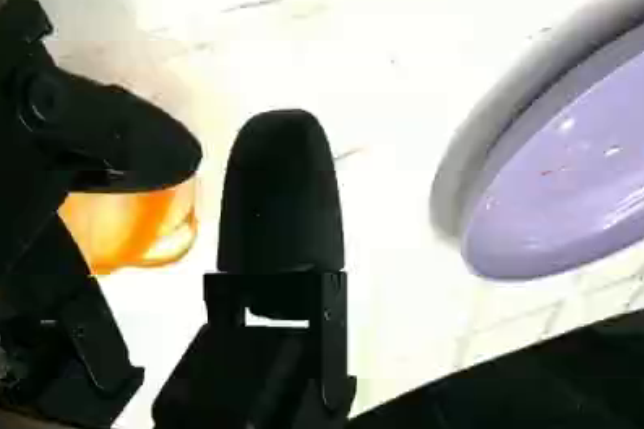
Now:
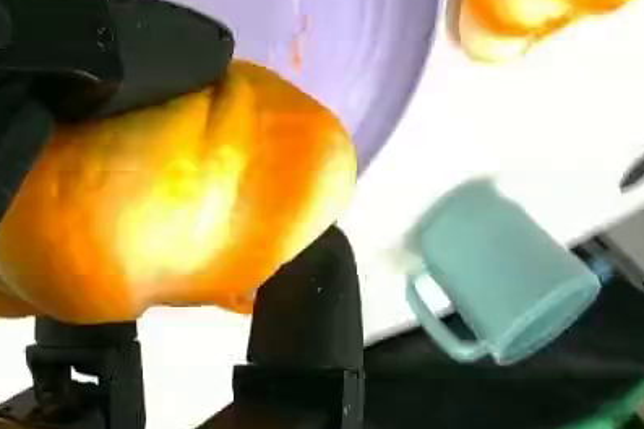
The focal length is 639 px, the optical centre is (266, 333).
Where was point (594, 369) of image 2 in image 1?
out of view
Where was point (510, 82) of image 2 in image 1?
out of view
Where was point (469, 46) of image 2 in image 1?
out of view
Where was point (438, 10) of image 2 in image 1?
out of view
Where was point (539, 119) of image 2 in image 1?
out of view
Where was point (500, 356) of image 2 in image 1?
out of view
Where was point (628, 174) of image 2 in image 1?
out of view
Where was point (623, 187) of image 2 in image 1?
out of view
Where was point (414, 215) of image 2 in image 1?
out of view
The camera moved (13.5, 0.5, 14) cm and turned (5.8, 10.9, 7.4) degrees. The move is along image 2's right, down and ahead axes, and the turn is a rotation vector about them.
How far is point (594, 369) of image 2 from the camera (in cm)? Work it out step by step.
Same point in image 1: out of view, so can't triangulate
Depth: about 85.2 cm
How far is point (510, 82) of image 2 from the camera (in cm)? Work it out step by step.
Same point in image 1: out of view, so can't triangulate
Depth: about 33.8 cm
